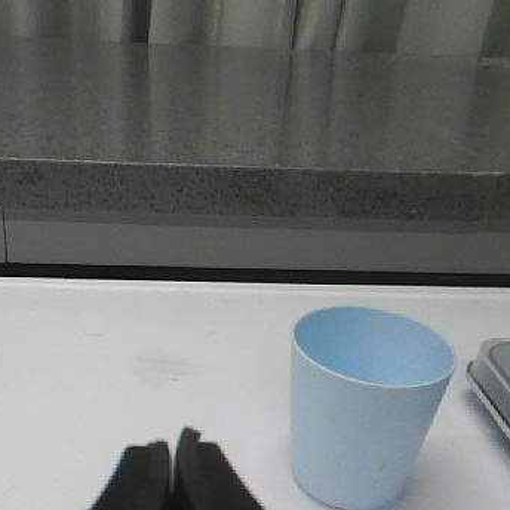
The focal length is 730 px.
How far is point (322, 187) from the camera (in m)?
0.55
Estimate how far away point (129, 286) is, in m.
0.58
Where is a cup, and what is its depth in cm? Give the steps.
Pixel: (371, 369)
Edge pixels: (366, 508), (375, 308)
Apparent size = sqrt((375 - 366)^2 + (508 - 308)^2) = 200 px
Actual size: about 10.2 cm
Distance = focal length * actual size / apparent size = 730 * 10.2 / 200 = 37.2 cm
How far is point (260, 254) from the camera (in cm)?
59.3
